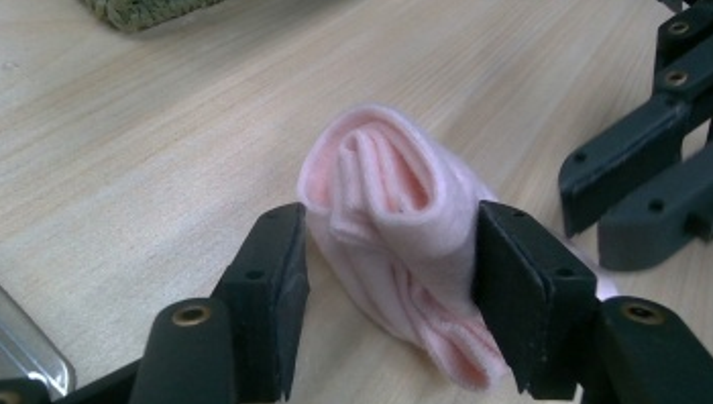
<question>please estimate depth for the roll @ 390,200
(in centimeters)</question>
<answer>9 cm, roughly.</answer>
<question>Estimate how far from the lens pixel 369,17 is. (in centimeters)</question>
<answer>Looks like 19 cm.</answer>
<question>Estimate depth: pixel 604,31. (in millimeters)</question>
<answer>The camera is 272 mm from pixel 604,31.</answer>
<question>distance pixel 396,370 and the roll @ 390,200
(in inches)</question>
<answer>Best guess: 2 in.</answer>
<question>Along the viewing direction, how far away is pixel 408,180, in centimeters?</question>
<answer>Maybe 9 cm.</answer>
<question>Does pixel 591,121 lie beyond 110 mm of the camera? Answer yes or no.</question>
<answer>Yes.</answer>
